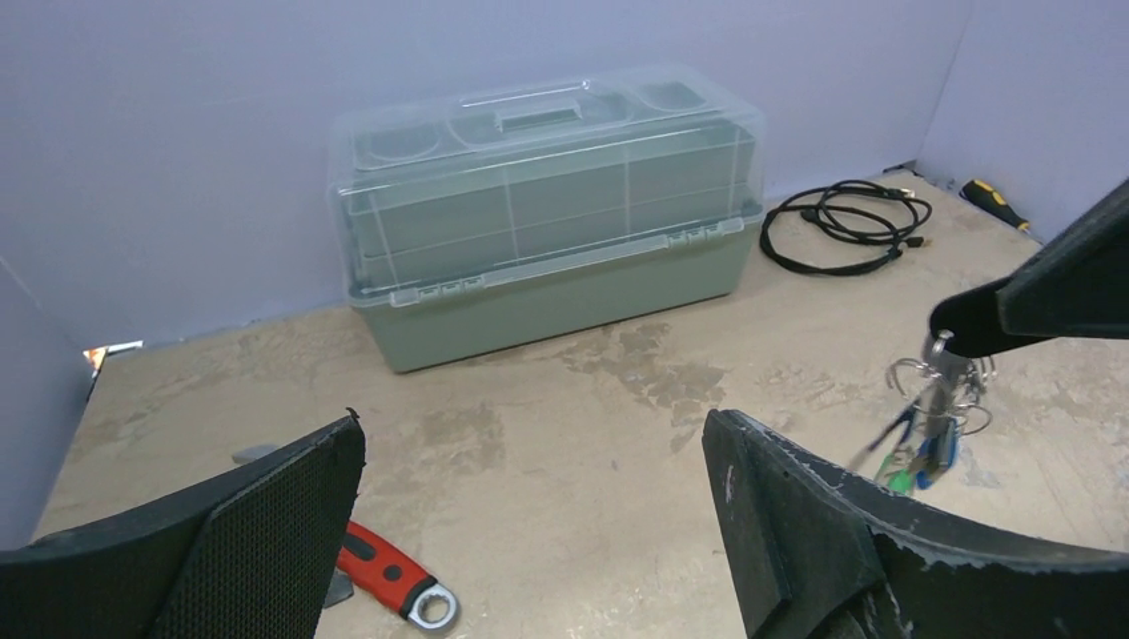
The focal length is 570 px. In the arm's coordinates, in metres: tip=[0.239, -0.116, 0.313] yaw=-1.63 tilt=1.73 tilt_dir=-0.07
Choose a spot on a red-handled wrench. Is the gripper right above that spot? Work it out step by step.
Red-handled wrench: pixel (378, 566)
Spot straight below the gripper: below the image
Error right in the image ≈ -0.150 m
Error up in the image ≈ 0.114 m
Image right, in the arm's axes = (cos(yaw), sin(yaw)) = (cos(-1.63), sin(-1.63)) = (-0.059, -0.998)
Image up, in the arm's axes = (-sin(yaw), cos(yaw)) = (0.998, -0.059)
Move = error right * image right + error up * image up = -0.150 * (-0.059, -0.998) + 0.114 * (0.998, -0.059) = (0.123, 0.143) m
New position = tip + move = (0.239, -0.116) + (0.123, 0.143) = (0.362, 0.027) m
Distance to move = sqrt(0.123^2 + 0.143^2) = 0.189 m
Lined up (within 0.02 m)? 0.189 >= 0.02, so no
